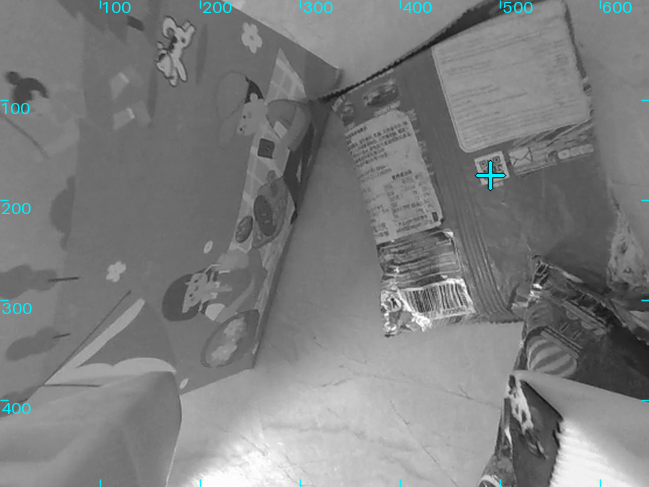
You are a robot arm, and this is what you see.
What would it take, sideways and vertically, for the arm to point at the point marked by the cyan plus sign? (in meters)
right 0.067 metres / up 0.003 metres

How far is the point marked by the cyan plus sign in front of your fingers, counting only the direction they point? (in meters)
0.122 metres

